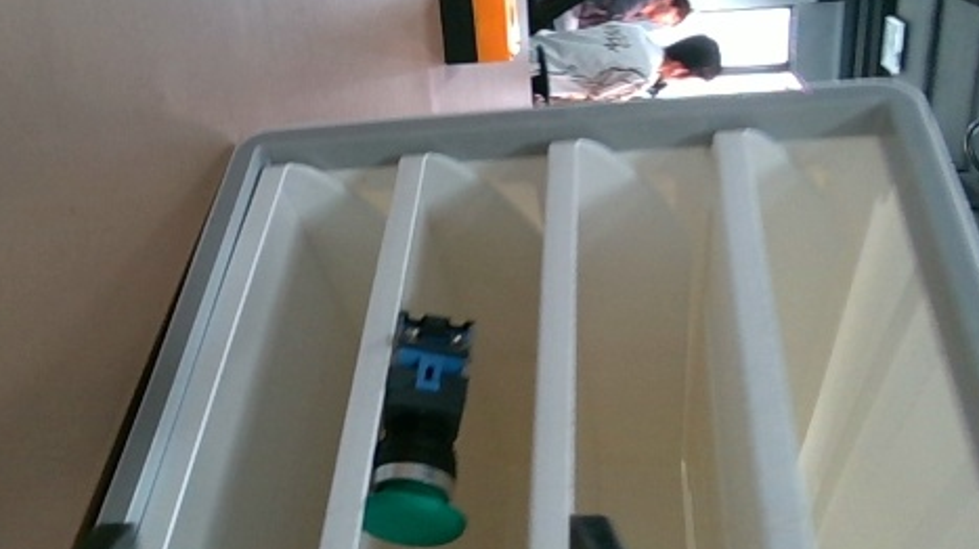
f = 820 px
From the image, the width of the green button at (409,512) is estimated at 32 millimeters.
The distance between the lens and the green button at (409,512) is 264 millimeters.
